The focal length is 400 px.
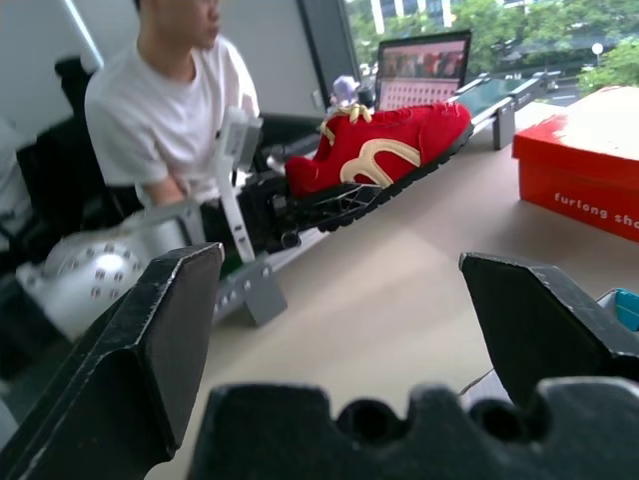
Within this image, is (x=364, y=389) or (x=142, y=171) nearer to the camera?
(x=364, y=389)

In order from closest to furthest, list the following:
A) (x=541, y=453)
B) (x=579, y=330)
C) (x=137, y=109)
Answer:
1. (x=541, y=453)
2. (x=579, y=330)
3. (x=137, y=109)

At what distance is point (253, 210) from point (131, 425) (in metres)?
0.224

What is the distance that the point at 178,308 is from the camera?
0.234 ft

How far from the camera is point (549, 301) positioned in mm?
69

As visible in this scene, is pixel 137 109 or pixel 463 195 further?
pixel 137 109

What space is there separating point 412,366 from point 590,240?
0.226 metres

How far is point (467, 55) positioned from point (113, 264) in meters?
0.842

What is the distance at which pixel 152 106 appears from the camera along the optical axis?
32.77 inches

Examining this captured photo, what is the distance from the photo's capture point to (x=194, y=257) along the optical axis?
84 mm

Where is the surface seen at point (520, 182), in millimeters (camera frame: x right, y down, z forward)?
(245, -69, 472)

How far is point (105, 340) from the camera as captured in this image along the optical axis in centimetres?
6.0

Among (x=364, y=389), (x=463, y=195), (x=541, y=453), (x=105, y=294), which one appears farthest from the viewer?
(x=463, y=195)

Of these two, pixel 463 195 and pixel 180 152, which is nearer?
pixel 463 195

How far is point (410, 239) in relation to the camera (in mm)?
491

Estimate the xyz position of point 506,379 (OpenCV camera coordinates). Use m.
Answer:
(0.041, 0.030, 0.084)

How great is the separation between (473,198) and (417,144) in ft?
0.994

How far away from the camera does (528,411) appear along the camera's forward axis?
0.169ft

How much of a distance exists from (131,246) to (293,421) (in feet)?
0.833

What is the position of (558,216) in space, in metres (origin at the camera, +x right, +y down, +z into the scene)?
(0.270, -0.027, 0.437)

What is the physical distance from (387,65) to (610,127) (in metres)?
0.711

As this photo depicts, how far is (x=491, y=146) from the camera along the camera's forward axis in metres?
0.618

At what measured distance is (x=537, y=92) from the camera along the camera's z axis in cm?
64.6
